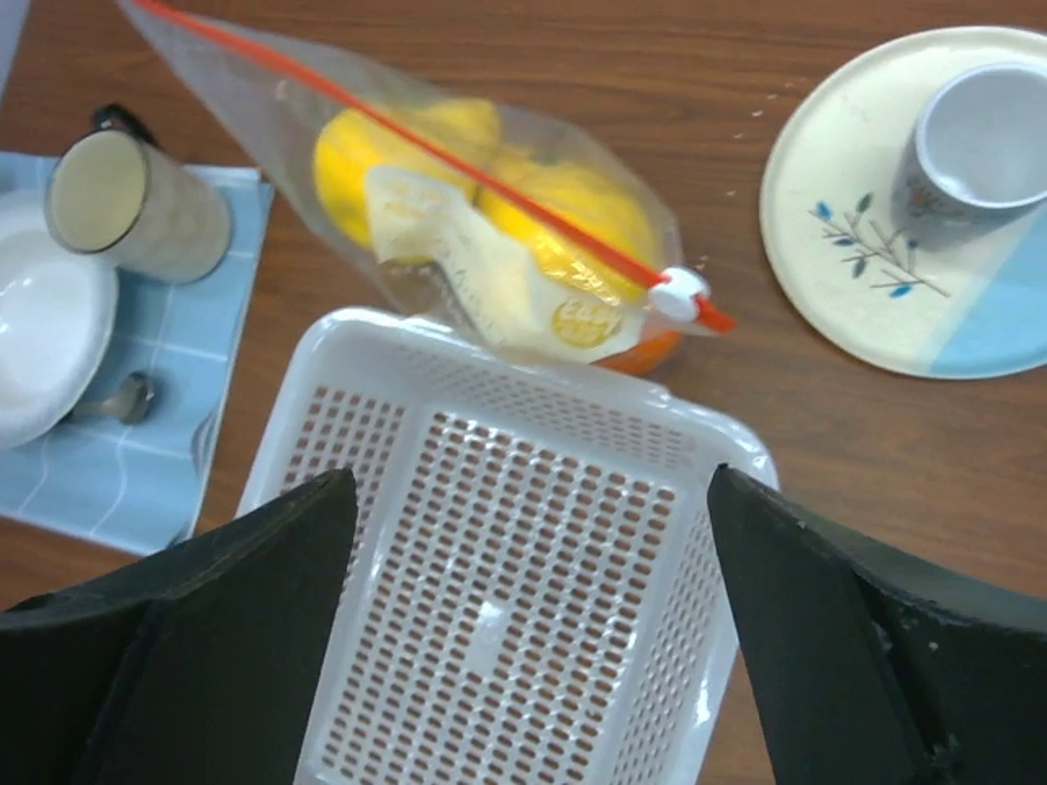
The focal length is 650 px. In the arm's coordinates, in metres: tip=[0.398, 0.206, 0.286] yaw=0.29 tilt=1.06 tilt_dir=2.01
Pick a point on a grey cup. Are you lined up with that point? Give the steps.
Grey cup: pixel (982, 139)
Spot straight below the gripper: (645, 499)
Offset right in the picture ≈ 0.172 m
Offset up in the picture ≈ 0.164 m
Picture right, in the arm's axes = (cos(yaw), sin(yaw)) = (cos(0.29), sin(0.29)) = (0.958, 0.286)
Picture up, in the arm's axes = (-sin(yaw), cos(yaw)) = (-0.286, 0.958)
Move = offset right × picture right + offset up × picture up = 0.172 × (0.958, 0.286) + 0.164 × (-0.286, 0.958) = (0.118, 0.206) m
Target = tip + move = (0.398, 0.206) + (0.118, 0.206) = (0.516, 0.412) m
Length of the move = √(0.118² + 0.206²) = 0.237 m
Lined up (within 0.02 m)? 0.237 ≥ 0.02, so no
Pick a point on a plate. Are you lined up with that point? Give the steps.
Plate: pixel (851, 246)
Spot straight below the gripper: (645, 499)
Offset right in the picture ≈ 0.129 m
Offset up in the picture ≈ 0.149 m
Picture right, in the arm's axes = (cos(yaw), sin(yaw)) = (cos(0.29), sin(0.29)) = (0.958, 0.286)
Picture up, in the arm's axes = (-sin(yaw), cos(yaw)) = (-0.286, 0.958)
Move = offset right × picture right + offset up × picture up = 0.129 × (0.958, 0.286) + 0.149 × (-0.286, 0.958) = (0.081, 0.180) m
Target = tip + move = (0.398, 0.206) + (0.081, 0.180) = (0.479, 0.386) m
Length of the move = √(0.081² + 0.180²) = 0.197 m
Lined up (within 0.02 m)? 0.197 ≥ 0.02, so no
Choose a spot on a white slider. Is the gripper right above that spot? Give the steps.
White slider: pixel (679, 296)
Spot straight below the gripper: (645, 499)
Offset right in the picture ≈ 0.034 m
Offset up in the picture ≈ 0.056 m
Picture right, in the arm's axes = (cos(yaw), sin(yaw)) = (cos(0.29), sin(0.29)) = (0.958, 0.286)
Picture up, in the arm's axes = (-sin(yaw), cos(yaw)) = (-0.286, 0.958)
Move = offset right × picture right + offset up × picture up = 0.034 × (0.958, 0.286) + 0.056 × (-0.286, 0.958) = (0.017, 0.063) m
Target = tip + move = (0.398, 0.206) + (0.017, 0.063) = (0.415, 0.269) m
Length of the move = √(0.017² + 0.063²) = 0.065 m
Lined up (within 0.02 m)? 0.065 ≥ 0.02, so no
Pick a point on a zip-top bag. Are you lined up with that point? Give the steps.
Zip-top bag: pixel (475, 213)
Spot straight below the gripper: (645, 499)
Offset right in the picture ≈ -0.039 m
Offset up in the picture ≈ 0.101 m
Picture right, in the arm's axes = (cos(yaw), sin(yaw)) = (cos(0.29), sin(0.29)) = (0.958, 0.286)
Picture up, in the arm's axes = (-sin(yaw), cos(yaw)) = (-0.286, 0.958)
Move = offset right × picture right + offset up × picture up = -0.039 × (0.958, 0.286) + 0.101 × (-0.286, 0.958) = (-0.066, 0.086) m
Target = tip + move = (0.398, 0.206) + (-0.066, 0.086) = (0.332, 0.292) m
Length of the move = √((-0.066)² + 0.086²) = 0.108 m
Lined up (within 0.02 m)? 0.108 ≥ 0.02, so no
